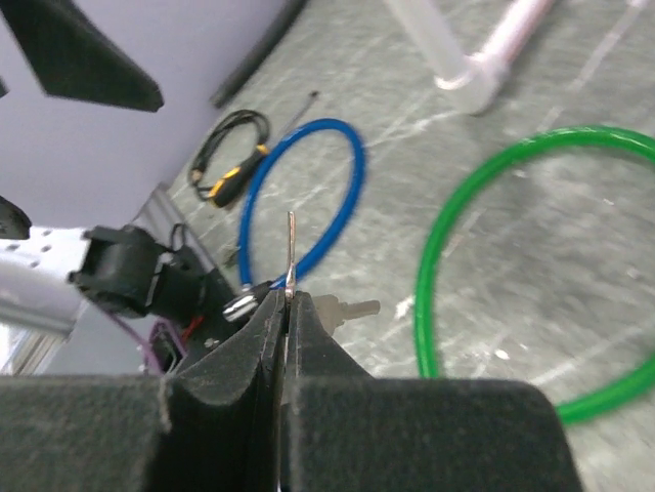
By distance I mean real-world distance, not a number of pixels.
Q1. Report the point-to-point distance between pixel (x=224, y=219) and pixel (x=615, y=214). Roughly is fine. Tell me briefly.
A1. About 442 millimeters.

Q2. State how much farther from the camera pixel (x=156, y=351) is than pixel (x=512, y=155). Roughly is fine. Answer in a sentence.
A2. The gap is 202 millimeters.

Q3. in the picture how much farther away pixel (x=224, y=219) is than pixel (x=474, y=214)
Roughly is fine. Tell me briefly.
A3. Looks like 228 millimeters.

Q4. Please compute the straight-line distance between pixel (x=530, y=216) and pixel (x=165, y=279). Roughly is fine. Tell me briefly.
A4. Somewhere around 370 millimeters.

